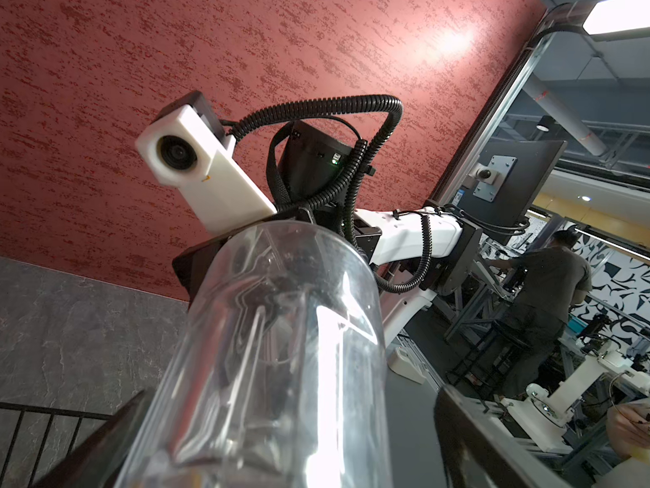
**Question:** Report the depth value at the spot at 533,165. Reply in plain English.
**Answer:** Along the camera's viewing axis, the spot at 533,165 is 0.701 m out.

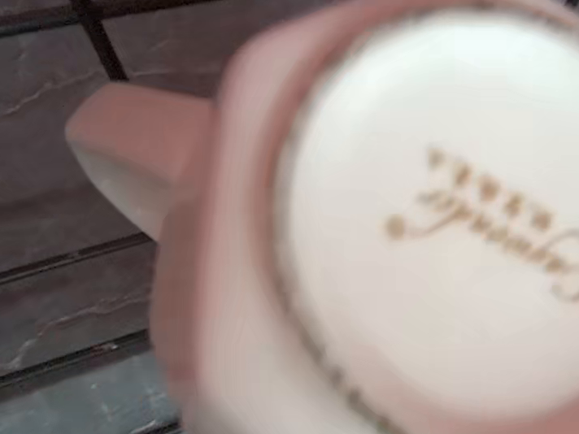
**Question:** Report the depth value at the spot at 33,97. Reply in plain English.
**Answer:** Along the camera's viewing axis, the spot at 33,97 is 0.203 m out.

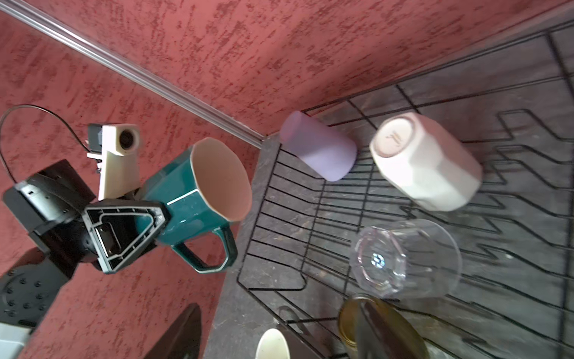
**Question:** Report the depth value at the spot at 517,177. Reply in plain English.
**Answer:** Along the camera's viewing axis, the spot at 517,177 is 0.305 m out.

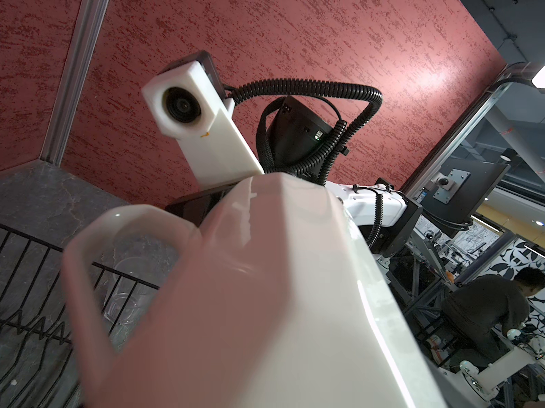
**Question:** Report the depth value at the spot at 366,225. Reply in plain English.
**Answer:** Along the camera's viewing axis, the spot at 366,225 is 0.354 m out.

